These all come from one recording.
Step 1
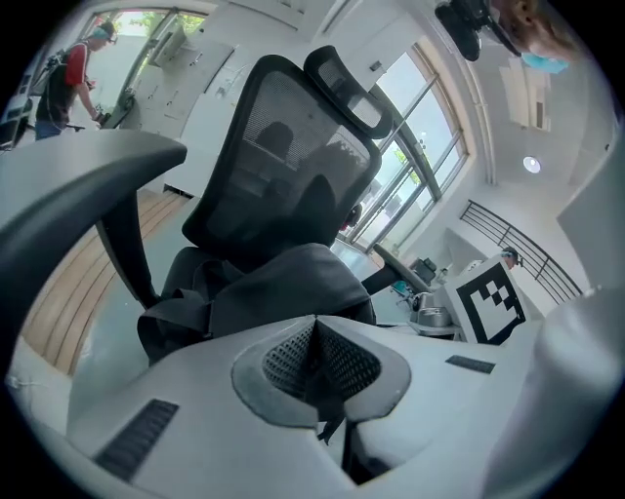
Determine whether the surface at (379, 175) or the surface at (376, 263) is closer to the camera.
the surface at (379, 175)
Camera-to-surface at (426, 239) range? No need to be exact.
roughly 3.7 meters
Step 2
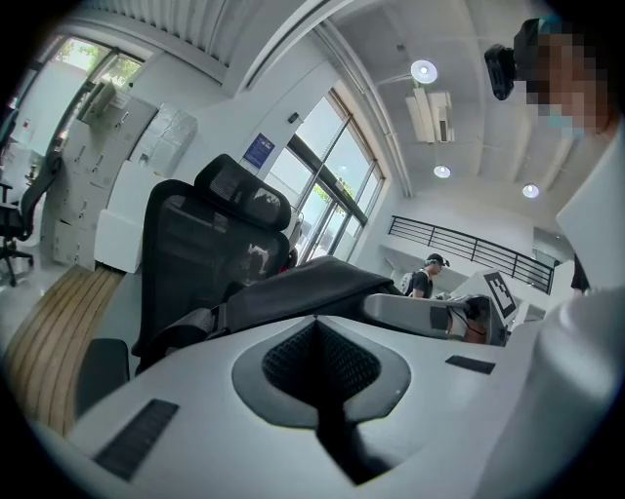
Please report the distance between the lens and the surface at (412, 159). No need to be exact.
roughly 4.1 meters
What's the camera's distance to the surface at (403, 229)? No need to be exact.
roughly 4.9 meters
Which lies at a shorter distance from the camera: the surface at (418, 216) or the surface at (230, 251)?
the surface at (230, 251)
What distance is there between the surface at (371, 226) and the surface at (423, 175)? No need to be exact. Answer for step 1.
roughly 1.8 meters
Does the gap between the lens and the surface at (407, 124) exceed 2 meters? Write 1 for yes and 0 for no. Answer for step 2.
1
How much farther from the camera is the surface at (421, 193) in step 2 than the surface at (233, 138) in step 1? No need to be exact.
4.4 meters
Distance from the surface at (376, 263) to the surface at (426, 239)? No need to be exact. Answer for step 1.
roughly 1.9 meters
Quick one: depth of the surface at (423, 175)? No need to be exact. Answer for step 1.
roughly 2.8 meters
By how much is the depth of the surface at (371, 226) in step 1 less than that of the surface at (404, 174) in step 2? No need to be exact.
0.9 meters
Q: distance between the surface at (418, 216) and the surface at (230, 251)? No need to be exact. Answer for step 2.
roughly 5.9 meters
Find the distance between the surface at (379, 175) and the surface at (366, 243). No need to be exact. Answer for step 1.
roughly 1.6 meters
